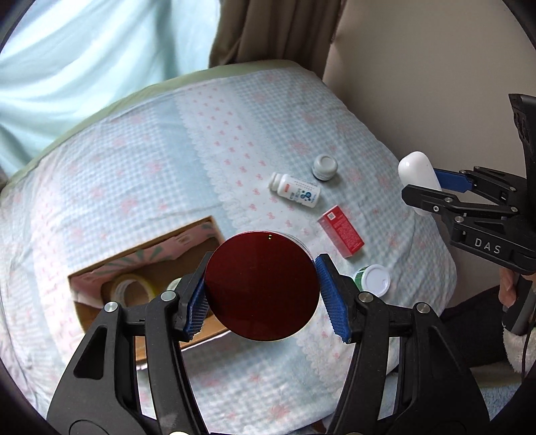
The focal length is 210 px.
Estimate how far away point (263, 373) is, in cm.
29.6
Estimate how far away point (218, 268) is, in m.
0.10
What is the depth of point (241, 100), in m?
0.54
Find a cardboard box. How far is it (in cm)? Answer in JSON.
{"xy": [160, 272], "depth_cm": 34.5}
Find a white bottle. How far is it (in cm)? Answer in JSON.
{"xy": [298, 191], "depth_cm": 41.6}
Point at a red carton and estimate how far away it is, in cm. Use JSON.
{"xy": [334, 221], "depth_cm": 40.5}
